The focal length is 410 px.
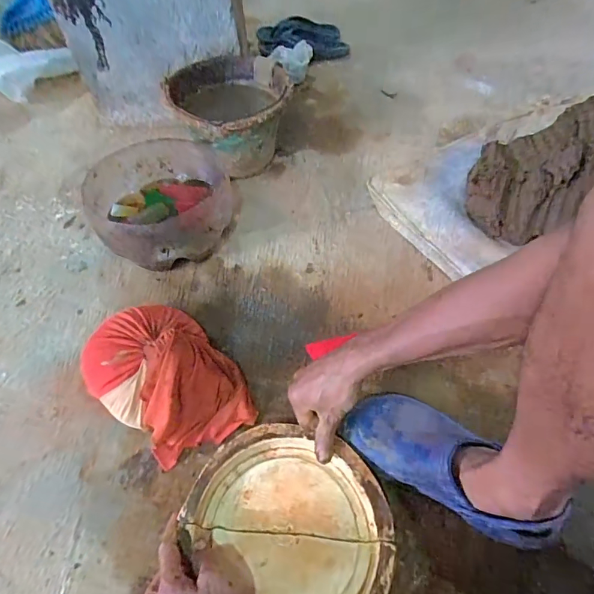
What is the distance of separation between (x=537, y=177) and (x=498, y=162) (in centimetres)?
7.0

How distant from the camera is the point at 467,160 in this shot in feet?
2.916

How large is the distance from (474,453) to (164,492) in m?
0.385

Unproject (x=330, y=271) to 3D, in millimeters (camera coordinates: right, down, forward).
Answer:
(60, -46, 738)

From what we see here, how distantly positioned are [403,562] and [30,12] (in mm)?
1514

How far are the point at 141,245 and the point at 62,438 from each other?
304mm

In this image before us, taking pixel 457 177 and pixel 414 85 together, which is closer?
pixel 457 177

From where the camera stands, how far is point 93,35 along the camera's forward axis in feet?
2.814

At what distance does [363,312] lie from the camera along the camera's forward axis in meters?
0.681

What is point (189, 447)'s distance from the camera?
559 millimetres

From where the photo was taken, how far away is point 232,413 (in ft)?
1.886

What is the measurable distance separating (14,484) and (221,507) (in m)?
0.280

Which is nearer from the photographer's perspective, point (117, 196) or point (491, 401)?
point (491, 401)

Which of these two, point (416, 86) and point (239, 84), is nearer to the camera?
point (239, 84)

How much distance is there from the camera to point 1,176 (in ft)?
2.902

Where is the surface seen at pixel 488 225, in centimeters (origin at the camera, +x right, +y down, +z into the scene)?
(35.7, -13.3, 76.7)

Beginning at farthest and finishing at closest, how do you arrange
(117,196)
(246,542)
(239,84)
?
(239,84), (117,196), (246,542)

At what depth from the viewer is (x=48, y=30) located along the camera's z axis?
1129 millimetres

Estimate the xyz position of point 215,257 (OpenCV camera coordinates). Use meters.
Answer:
(-0.151, -0.074, 0.760)

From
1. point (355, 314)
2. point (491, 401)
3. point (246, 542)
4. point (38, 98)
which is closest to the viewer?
point (246, 542)

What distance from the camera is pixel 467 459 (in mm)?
463

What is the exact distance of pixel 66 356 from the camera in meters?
0.643

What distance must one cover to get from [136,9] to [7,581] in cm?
96.9
